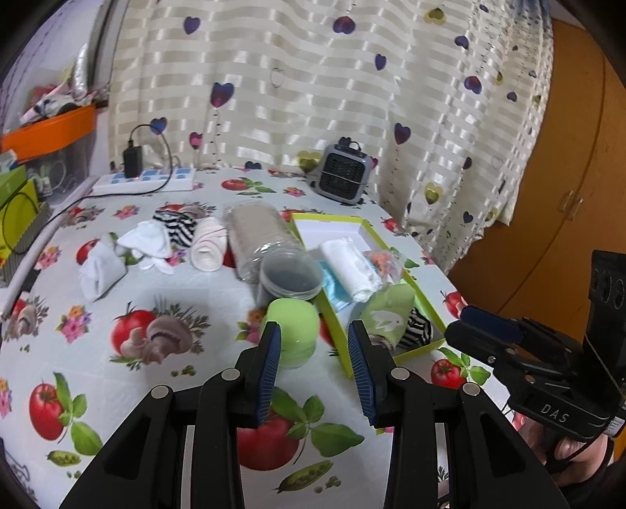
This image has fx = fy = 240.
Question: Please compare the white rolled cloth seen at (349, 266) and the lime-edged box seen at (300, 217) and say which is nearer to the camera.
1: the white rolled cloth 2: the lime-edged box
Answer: 1: the white rolled cloth

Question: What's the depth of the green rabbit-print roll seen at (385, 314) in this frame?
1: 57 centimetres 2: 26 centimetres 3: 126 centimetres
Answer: 2: 26 centimetres

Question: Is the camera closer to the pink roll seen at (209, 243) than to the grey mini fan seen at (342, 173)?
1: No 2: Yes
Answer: 2: Yes

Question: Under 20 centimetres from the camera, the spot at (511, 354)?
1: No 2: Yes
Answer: 2: Yes

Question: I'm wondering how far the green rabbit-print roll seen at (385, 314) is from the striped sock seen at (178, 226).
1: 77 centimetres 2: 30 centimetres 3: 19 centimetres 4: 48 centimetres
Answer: 2: 30 centimetres

